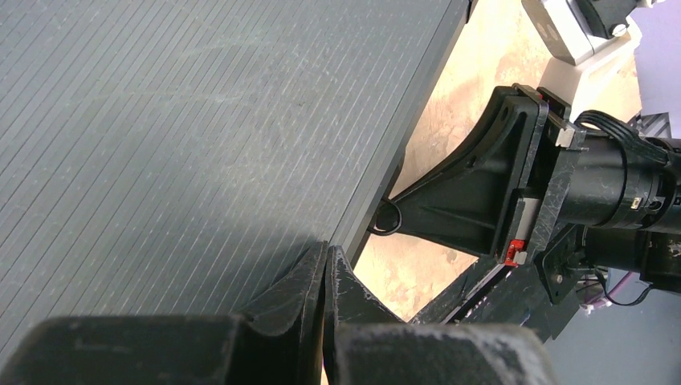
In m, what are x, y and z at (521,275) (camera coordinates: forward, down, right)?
(0.387, 0.092, 0.199)

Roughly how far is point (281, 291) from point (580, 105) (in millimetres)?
175

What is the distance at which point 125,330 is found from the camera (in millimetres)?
33

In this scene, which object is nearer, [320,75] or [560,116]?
[320,75]

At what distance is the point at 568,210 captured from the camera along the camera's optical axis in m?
0.197

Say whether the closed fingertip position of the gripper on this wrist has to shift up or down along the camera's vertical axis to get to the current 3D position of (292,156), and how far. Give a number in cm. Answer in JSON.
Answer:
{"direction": "up", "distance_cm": 4.0}

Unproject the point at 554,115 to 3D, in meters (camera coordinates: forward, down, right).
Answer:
(0.181, -0.041, 0.110)

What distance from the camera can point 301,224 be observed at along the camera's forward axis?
0.145 metres

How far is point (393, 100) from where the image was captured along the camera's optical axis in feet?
0.539

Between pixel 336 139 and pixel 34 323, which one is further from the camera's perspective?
pixel 336 139

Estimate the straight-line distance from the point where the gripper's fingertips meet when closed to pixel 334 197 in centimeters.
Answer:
2.3

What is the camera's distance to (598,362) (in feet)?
1.577

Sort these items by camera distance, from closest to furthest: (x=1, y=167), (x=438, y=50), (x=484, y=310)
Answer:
(x=1, y=167), (x=438, y=50), (x=484, y=310)

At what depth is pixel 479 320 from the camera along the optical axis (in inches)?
14.00

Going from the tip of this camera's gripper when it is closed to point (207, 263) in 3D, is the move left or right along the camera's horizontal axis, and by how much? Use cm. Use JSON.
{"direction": "left", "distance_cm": 4.3}

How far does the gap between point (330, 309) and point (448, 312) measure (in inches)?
11.47

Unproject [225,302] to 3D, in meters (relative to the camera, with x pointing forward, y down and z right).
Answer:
(0.131, 0.041, -0.045)

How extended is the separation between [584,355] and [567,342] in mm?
52

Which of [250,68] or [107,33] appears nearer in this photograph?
[107,33]

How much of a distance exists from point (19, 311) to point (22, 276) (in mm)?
10

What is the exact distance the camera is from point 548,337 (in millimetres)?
413

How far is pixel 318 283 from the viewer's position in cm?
10.0

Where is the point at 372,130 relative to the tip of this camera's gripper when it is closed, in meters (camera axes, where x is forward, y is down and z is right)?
(0.011, -0.054, 0.020)

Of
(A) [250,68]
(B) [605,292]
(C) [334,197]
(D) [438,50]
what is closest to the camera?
(A) [250,68]

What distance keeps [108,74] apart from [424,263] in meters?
0.275

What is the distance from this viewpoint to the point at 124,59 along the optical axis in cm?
11.2

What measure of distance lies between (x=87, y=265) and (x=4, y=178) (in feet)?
0.110
